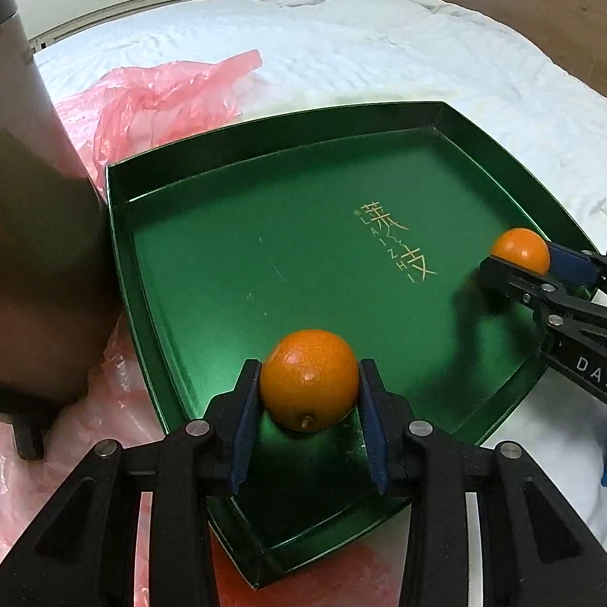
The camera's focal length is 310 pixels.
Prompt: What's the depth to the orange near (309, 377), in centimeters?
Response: The distance from the camera to the orange near (309, 377) is 9.9 centimeters.

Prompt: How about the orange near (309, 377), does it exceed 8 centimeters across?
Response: No.

